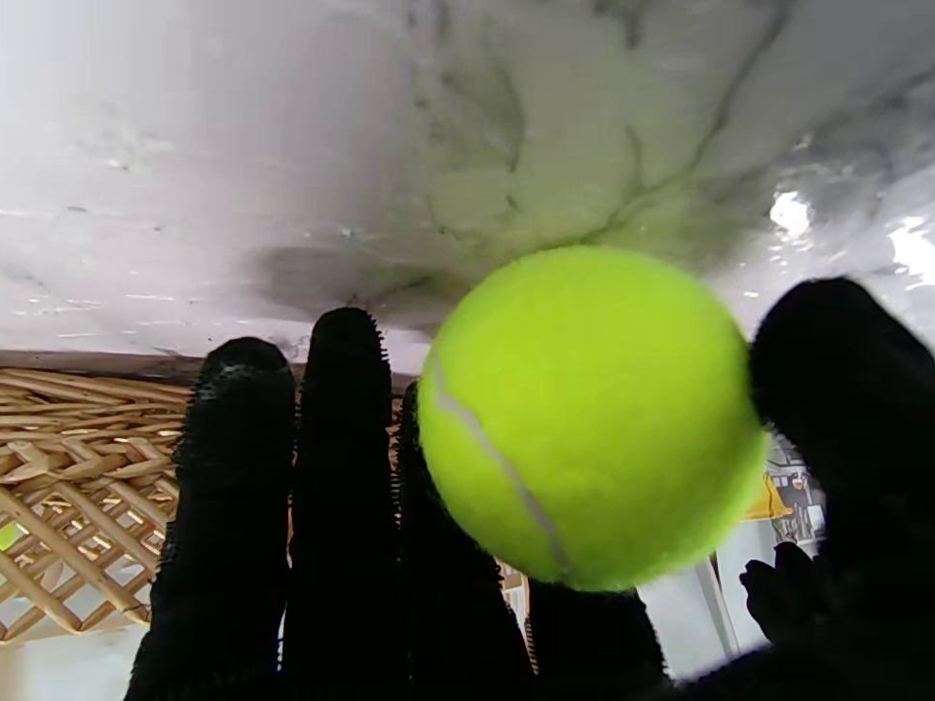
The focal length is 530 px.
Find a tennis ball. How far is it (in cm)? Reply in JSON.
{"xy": [596, 439], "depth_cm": 7.3}
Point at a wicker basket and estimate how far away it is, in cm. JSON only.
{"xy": [12, 475], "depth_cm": 14.0}
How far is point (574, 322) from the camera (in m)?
0.077
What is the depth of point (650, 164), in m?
0.081
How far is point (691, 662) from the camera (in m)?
1.061
